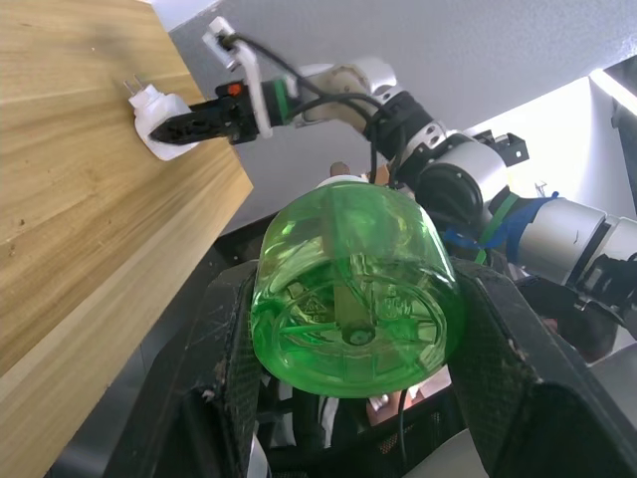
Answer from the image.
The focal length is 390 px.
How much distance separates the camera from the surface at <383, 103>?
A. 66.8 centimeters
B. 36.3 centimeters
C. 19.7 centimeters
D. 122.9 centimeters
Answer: B. 36.3 centimeters
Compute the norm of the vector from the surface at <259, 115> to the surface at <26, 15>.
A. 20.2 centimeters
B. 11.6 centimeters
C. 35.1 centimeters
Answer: A. 20.2 centimeters
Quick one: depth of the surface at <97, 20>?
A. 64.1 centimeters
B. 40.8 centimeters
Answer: B. 40.8 centimeters
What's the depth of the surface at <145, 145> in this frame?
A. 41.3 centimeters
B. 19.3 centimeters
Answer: A. 41.3 centimeters
